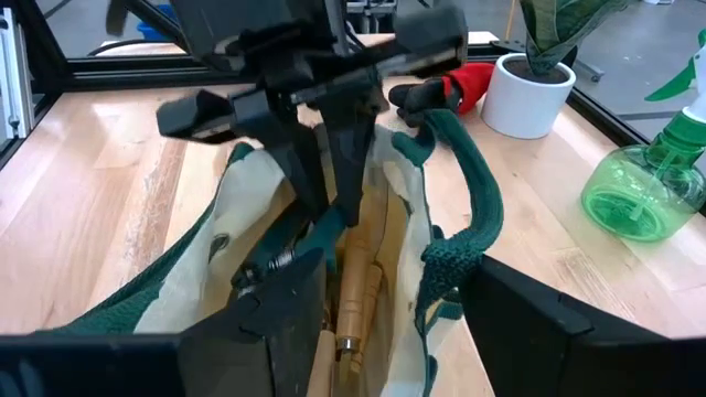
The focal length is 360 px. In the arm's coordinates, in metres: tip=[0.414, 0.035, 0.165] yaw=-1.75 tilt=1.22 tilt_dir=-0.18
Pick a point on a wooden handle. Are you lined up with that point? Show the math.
Wooden handle: pixel (371, 298)
Where the gripper would land if it went straight down: (389, 262)
Gap right in the picture ≈ -0.004 m
Gap up in the picture ≈ 0.011 m (measured in the arm's xy plane; from this camera angle, the point appears below the landing spot)
Picture right, in the arm's axes = (cos(yaw), sin(yaw)) = (cos(-1.75), sin(-1.75)) = (-0.178, -0.984)
Picture up, in the arm's axes = (-sin(yaw), cos(yaw)) = (0.984, -0.178)
Move = gap right × picture right + gap up × picture up = -0.004 × (-0.178, -0.984) + 0.011 × (0.984, -0.178) = (0.012, 0.002) m
New position = tip + move = (0.414, 0.035) + (0.012, 0.002) = (0.426, 0.037) m
Length of the move = √(0.012² + 0.002²) = 0.012 m
Lined up (within 0.02 m)? 0.012 < 0.02, so yes
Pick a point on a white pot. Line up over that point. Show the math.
White pot: pixel (523, 104)
Where the gripper would land if it went straight down: (389, 262)
Gap right in the picture ≈ 0.194 m
Gap up in the picture ≈ 0.334 m
Picture right, in the arm's axes = (cos(yaw), sin(yaw)) = (cos(-1.75), sin(-1.75)) = (-0.178, -0.984)
Picture up, in the arm's axes = (-sin(yaw), cos(yaw)) = (0.984, -0.178)
Move = gap right × picture right + gap up × picture up = 0.194 × (-0.178, -0.984) + 0.334 × (0.984, -0.178) = (0.294, -0.250) m
New position = tip + move = (0.414, 0.035) + (0.294, -0.250) = (0.708, -0.215) m
Length of the move = √(0.294² + (-0.250)²) = 0.386 m
Lined up before the move (within 0.02 m)? 0.386 ≥ 0.02, so no
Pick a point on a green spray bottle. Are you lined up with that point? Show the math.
Green spray bottle: pixel (643, 194)
Where the gripper would land if it went straight down: (389, 262)
Gap right in the picture ≈ 0.252 m
Gap up in the picture ≈ 0.176 m
Picture right, in the arm's axes = (cos(yaw), sin(yaw)) = (cos(-1.75), sin(-1.75)) = (-0.178, -0.984)
Picture up, in the arm's axes = (-sin(yaw), cos(yaw)) = (0.984, -0.178)
Move = gap right × picture right + gap up × picture up = 0.252 × (-0.178, -0.984) + 0.176 × (0.984, -0.178) = (0.128, -0.279) m
New position = tip + move = (0.414, 0.035) + (0.128, -0.279) = (0.542, -0.244) m
Length of the move = √(0.128² + (-0.279)²) = 0.307 m
Lined up (within 0.02 m)? 0.307 ≥ 0.02, so no
